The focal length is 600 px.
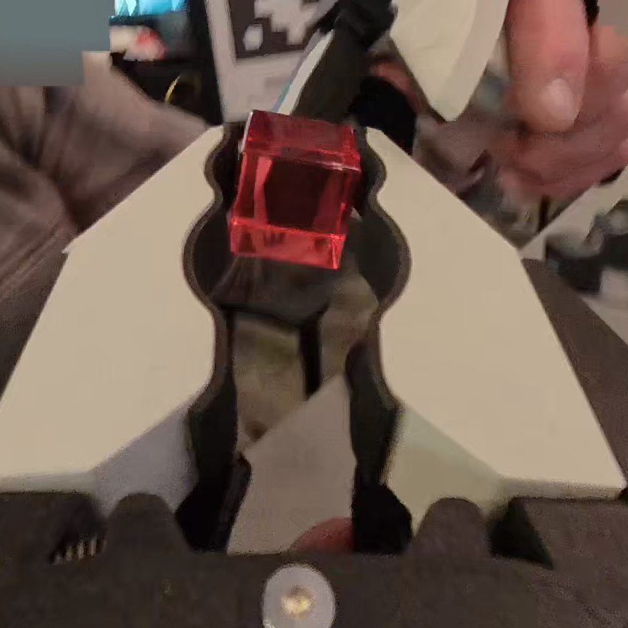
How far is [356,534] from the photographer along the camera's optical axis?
400 millimetres

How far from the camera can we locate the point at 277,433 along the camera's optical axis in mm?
514

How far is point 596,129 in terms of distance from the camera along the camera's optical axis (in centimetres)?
18.5

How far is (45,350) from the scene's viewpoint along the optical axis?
0.257 feet

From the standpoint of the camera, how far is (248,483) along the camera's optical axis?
467 mm

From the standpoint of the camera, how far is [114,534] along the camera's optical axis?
63 mm

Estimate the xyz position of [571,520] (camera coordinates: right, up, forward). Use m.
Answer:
(0.025, -0.019, 0.066)

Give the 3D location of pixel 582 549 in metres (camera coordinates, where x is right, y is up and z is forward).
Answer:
(0.025, -0.021, 0.064)

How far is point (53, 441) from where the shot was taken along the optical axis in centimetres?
7.0

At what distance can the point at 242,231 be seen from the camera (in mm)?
124

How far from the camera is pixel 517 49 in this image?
13.9cm
